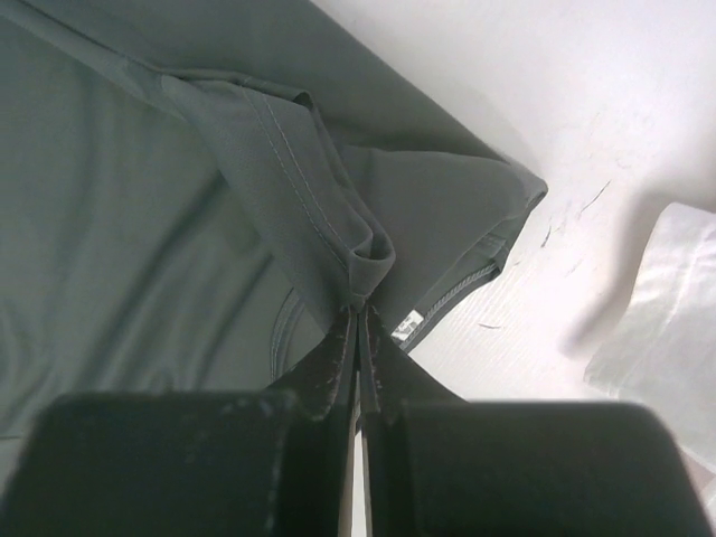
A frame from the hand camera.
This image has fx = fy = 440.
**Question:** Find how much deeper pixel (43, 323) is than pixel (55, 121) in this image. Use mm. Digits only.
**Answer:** 34

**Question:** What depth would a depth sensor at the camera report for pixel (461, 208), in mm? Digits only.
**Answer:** 223

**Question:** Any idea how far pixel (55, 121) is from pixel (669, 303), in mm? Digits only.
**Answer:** 356

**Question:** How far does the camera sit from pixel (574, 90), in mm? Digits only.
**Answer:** 251

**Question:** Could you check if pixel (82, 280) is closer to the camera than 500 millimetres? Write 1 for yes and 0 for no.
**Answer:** 1

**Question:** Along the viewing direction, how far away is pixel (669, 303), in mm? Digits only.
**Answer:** 256

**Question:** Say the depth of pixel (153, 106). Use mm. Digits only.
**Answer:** 228

